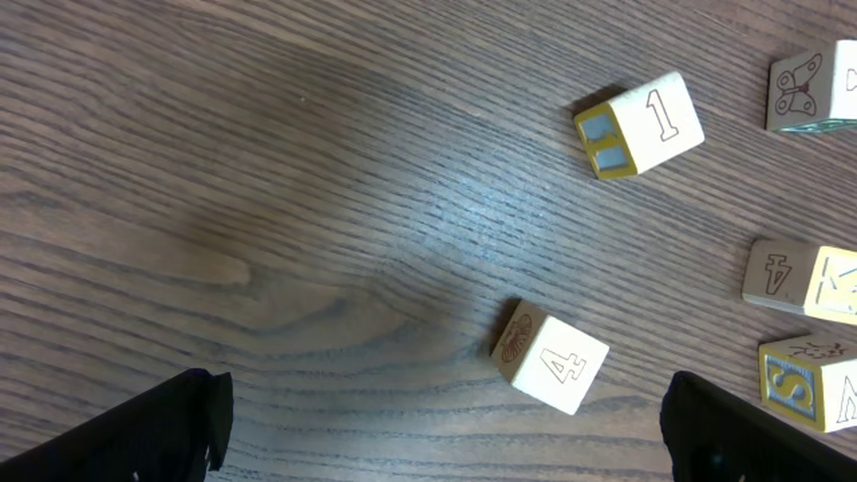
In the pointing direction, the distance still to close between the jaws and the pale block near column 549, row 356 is 6 centimetres.
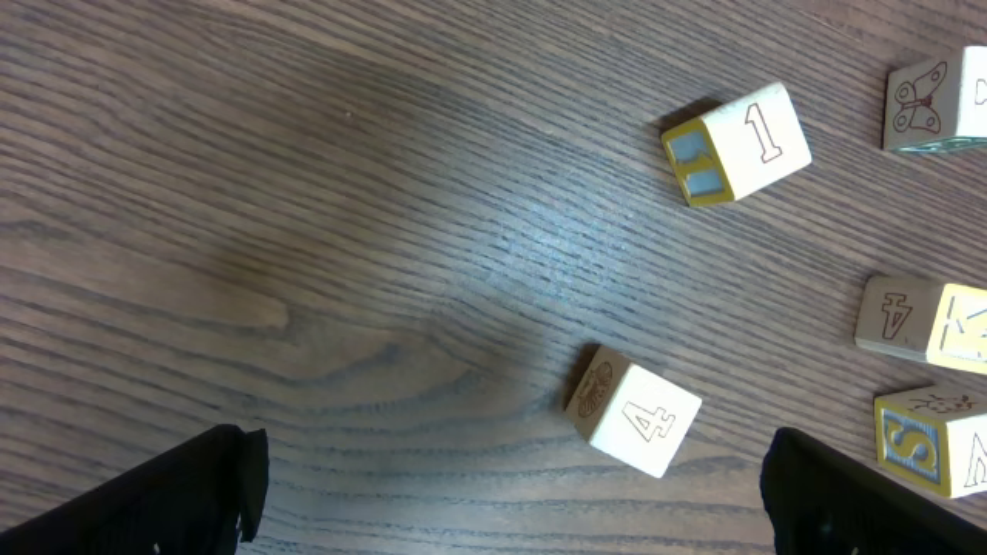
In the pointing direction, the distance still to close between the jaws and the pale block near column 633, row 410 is 6 centimetres.
